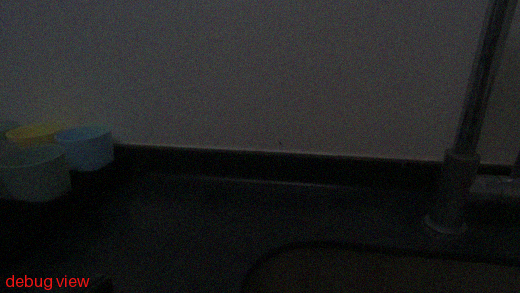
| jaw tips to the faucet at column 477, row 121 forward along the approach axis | 25 centimetres |
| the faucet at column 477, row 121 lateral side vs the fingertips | right |
